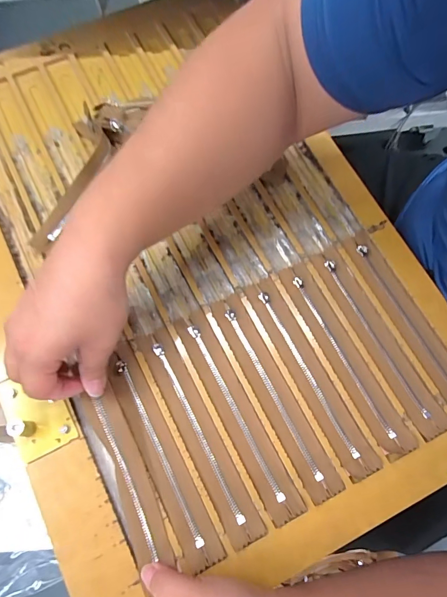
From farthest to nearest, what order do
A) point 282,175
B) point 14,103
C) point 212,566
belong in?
1. point 14,103
2. point 282,175
3. point 212,566

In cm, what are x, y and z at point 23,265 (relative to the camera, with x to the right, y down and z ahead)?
(-21.5, -2.5, 41.0)

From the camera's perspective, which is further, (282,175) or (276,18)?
(282,175)

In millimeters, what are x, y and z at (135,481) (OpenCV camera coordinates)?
(-81, 172, 289)

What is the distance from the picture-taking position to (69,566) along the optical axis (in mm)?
259

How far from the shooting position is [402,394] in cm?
30.6

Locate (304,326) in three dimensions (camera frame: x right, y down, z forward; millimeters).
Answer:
(86, 35, 344)

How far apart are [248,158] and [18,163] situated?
298 millimetres

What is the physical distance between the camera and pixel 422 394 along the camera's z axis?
304 millimetres

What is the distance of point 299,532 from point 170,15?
0.652 m

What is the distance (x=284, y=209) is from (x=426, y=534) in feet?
1.381

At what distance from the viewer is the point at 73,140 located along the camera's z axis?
48.1 cm

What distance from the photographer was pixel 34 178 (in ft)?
1.511

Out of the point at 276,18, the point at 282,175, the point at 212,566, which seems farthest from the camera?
the point at 282,175

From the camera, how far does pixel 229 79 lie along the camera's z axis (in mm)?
305

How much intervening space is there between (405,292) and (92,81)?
18.77 inches

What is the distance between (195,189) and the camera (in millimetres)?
326

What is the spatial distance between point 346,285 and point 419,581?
0.937ft

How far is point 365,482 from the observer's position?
26.9 cm

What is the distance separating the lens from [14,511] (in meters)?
0.465

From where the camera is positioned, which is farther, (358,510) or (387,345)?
(387,345)

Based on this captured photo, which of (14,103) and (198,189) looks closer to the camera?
(198,189)

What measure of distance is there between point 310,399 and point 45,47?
0.547 m
